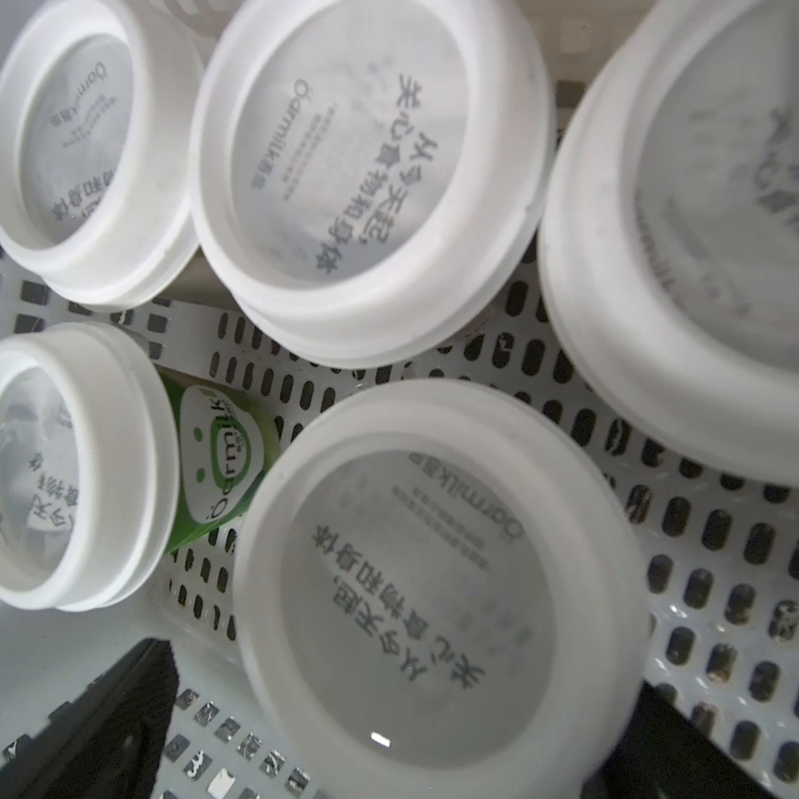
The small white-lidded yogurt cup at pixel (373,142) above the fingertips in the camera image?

Yes

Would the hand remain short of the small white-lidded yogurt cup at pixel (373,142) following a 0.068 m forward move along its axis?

No

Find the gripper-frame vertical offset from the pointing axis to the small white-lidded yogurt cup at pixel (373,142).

0.091 m up

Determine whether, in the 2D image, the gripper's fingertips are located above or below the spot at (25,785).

Above

